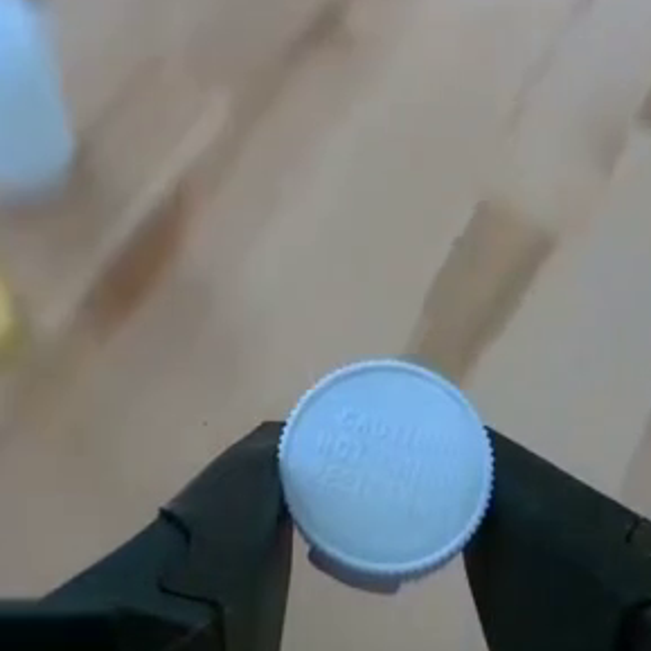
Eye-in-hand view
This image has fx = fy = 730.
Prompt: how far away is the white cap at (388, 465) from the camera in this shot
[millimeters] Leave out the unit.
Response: 88

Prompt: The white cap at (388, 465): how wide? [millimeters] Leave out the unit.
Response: 26

